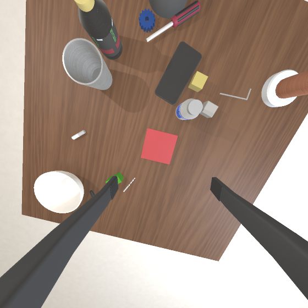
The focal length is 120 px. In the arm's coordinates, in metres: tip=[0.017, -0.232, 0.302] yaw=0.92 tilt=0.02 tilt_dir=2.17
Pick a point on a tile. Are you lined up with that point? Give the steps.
Tile: at (158, 145)
Spot straight below the gripper: (157, 143)
Gap right in the image ≈ 0.003 m
Gap up in the image ≈ -0.007 m
Image right, in the arm's axes = (cos(yaw), sin(yaw)) = (cos(0.92), sin(0.92)) = (0.606, 0.796)
Image up, in the arm's axes = (-sin(yaw), cos(yaw)) = (-0.796, 0.606)
Move = gap right × image right + gap up × image up = 0.003 × (0.606, 0.796) + (-0.007) × (-0.796, 0.606) = (0.007, -0.002) m
Target = tip + move = (0.017, -0.232) + (0.007, -0.002) = (0.024, -0.234) m
Length of the move = √(0.007² + (-0.002)²) = 0.007 m
Lined up (within 0.02 m)? 0.007 < 0.02, so yes
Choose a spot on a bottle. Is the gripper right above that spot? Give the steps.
Bottle: at (188, 109)
Spot straight below the gripper: (157, 143)
Gap right in the image ≈ 0.061 m
Gap up in the image ≈ 0.090 m
Image right, in the arm's axes = (cos(yaw), sin(yaw)) = (cos(0.92), sin(0.92)) = (0.606, 0.796)
Image up, in the arm's axes = (-sin(yaw), cos(yaw)) = (-0.796, 0.606)
Move = gap right × image right + gap up × image up = 0.061 × (0.606, 0.796) + 0.090 × (-0.796, 0.606) = (-0.035, 0.103) m
Target = tip + move = (0.017, -0.232) + (-0.035, 0.103) = (-0.018, -0.129) m
Length of the move = √((-0.035)² + 0.103²) = 0.109 m
Lined up (within 0.02 m)? 0.109 ≥ 0.02, so no
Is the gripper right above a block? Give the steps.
Block: at (208, 109)
Spot straight below the gripper: (157, 143)
Gap right in the image ≈ 0.135 m
Gap up in the image ≈ 0.098 m
Image right, in the arm's axes = (cos(yaw), sin(yaw)) = (cos(0.92), sin(0.92)) = (0.606, 0.796)
Image up, in the arm's axes = (-sin(yaw), cos(yaw)) = (-0.796, 0.606)
Move = gap right × image right + gap up × image up = 0.135 × (0.606, 0.796) + 0.098 × (-0.796, 0.606) = (0.004, 0.167) m
Target = tip + move = (0.017, -0.232) + (0.004, 0.167) = (0.021, -0.065) m
Length of the move = √(0.004² + 0.167²) = 0.167 m
Lined up (within 0.02 m)? 0.167 ≥ 0.02, so no
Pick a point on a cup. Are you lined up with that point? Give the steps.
Cup: at (86, 64)
Spot straight below the gripper: (157, 143)
Gap right in the image ≈ -0.181 m
Gap up in the image ≈ 0.199 m
Image right, in the arm's axes = (cos(yaw), sin(yaw)) = (cos(0.92), sin(0.92)) = (0.606, 0.796)
Image up, in the arm's axes = (-sin(yaw), cos(yaw)) = (-0.796, 0.606)
Move = gap right × image right + gap up × image up = -0.181 × (0.606, 0.796) + 0.199 × (-0.796, 0.606) = (-0.268, -0.023) m
Target = tip + move = (0.017, -0.232) + (-0.268, -0.023) = (-0.251, -0.255) m
Length of the move = √((-0.268)² + (-0.023)²) = 0.269 m
Lined up (within 0.02 m)? 0.269 ≥ 0.02, so no
